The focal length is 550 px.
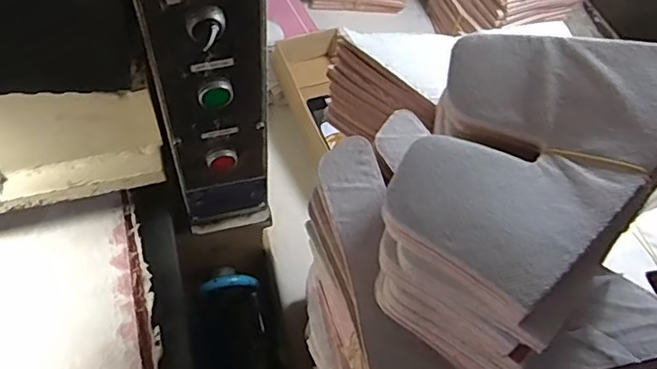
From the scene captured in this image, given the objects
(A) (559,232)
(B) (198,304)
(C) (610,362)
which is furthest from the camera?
(B) (198,304)

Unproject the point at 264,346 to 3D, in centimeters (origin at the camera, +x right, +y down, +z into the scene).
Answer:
(-9.0, 22.2, 77.1)

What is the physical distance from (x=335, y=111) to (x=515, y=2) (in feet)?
1.777

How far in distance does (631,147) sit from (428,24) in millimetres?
889

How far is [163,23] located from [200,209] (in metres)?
0.294

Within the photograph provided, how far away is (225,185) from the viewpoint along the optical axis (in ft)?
2.006

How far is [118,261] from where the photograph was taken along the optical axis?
0.577 metres

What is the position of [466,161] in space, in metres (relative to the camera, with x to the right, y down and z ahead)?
(0.056, -0.010, 0.234)

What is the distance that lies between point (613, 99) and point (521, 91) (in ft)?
0.123

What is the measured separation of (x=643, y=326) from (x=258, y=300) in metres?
0.554

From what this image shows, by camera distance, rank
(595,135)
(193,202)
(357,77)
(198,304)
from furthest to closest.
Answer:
(198,304) → (193,202) → (357,77) → (595,135)

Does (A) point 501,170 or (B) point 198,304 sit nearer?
(A) point 501,170

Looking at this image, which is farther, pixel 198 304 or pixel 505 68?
pixel 198 304

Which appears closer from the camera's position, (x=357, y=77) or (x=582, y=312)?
(x=582, y=312)

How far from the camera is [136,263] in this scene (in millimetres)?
581

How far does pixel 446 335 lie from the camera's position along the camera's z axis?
0.258m

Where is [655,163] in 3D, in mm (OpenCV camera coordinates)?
(132, -9, 241)

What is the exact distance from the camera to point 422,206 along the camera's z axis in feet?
0.726

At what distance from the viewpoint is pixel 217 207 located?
25.51 inches

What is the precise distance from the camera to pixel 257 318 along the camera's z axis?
0.777 metres

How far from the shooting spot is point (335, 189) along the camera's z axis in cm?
32.3

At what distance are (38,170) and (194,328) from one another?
32.0 centimetres

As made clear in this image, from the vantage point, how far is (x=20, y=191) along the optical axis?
1.734ft
